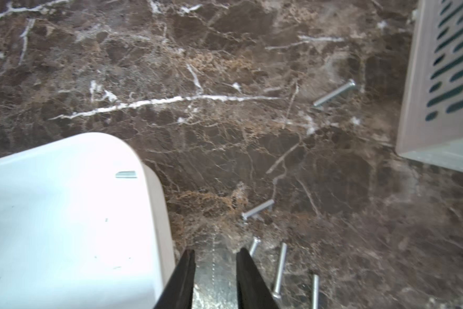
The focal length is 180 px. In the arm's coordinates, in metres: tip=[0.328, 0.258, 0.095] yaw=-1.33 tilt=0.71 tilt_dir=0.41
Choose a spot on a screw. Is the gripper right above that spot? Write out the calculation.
Screw: at (350, 84)
Where the gripper would land: (224, 235)
Gap right in the image ≈ 0.126 m
Gap up in the image ≈ 0.137 m
Image right, in the arm's axes = (cos(yaw), sin(yaw)) = (cos(-1.33), sin(-1.33)) = (0.238, -0.971)
Image up, in the arm's axes = (-sin(yaw), cos(yaw)) = (0.971, 0.238)
Move = gap right × image right + gap up × image up = 0.126 × (0.238, -0.971) + 0.137 × (0.971, 0.238) = (0.163, -0.090) m
Goal = tip + move = (0.328, 0.258) + (0.163, -0.090) = (0.491, 0.168) m
Length of the move = √(0.163² + (-0.090)²) = 0.186 m
Lined up (within 0.02 m)? 0.186 ≥ 0.02, so no
